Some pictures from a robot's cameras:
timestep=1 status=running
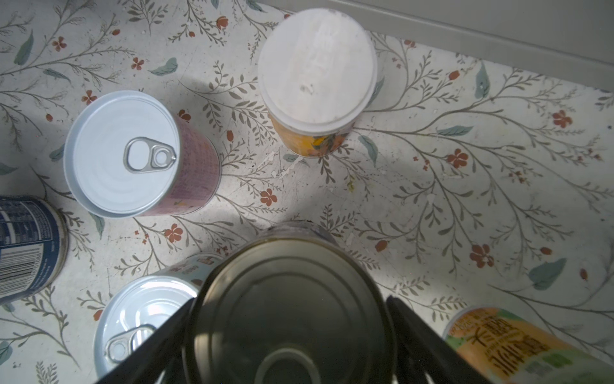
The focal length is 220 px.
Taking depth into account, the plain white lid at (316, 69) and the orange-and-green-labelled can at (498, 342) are 19.1 cm apart.
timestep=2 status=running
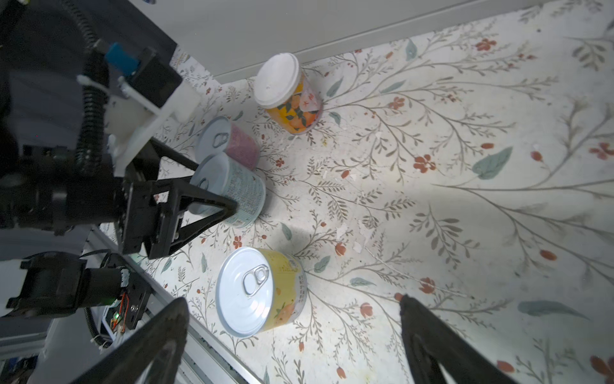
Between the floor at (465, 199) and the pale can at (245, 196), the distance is 21.6 cm.
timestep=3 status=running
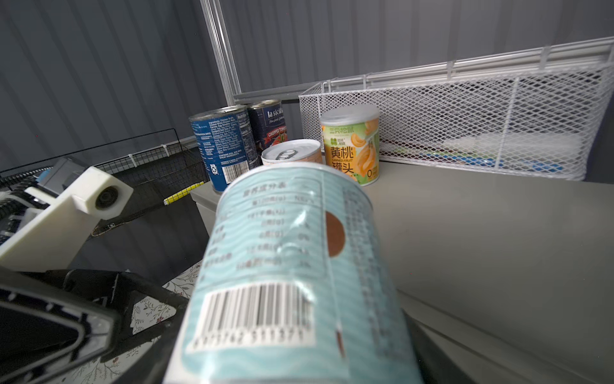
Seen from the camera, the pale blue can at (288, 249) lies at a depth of 5.9 cm.
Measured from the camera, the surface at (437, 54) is 35.3 cm away.
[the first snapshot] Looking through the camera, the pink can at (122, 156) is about 13.3 cm away.
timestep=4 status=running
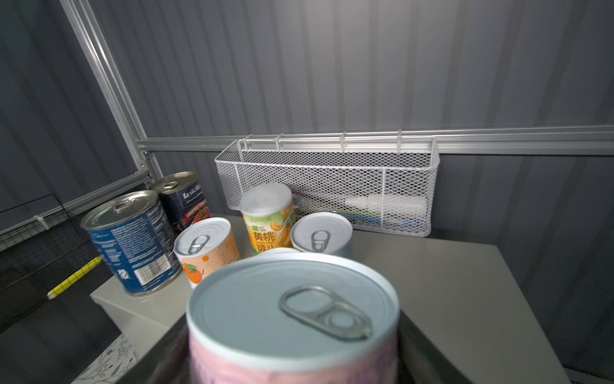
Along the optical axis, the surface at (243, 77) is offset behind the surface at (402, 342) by 39.2 cm.
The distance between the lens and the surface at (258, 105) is 47.9 cm.
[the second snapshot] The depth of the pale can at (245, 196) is 25.1 cm.
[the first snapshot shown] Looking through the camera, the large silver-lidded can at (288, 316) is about 7.1 cm away.
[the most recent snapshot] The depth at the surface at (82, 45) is 57.0 cm.
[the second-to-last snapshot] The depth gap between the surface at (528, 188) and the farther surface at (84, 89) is 31.4 cm.
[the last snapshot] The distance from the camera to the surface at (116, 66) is 61.1 cm.
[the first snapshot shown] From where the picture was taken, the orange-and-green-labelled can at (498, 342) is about 13.5 cm away.
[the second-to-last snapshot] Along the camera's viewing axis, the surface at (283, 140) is 38.0 cm out.
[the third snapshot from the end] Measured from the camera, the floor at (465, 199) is 18.6 cm away.
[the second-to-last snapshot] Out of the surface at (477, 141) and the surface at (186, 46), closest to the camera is the surface at (477, 141).
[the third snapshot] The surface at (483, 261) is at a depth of 15.5 cm.
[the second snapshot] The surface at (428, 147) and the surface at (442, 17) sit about 13.7 cm from each other.
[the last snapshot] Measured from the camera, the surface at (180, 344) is 6.9 cm away.
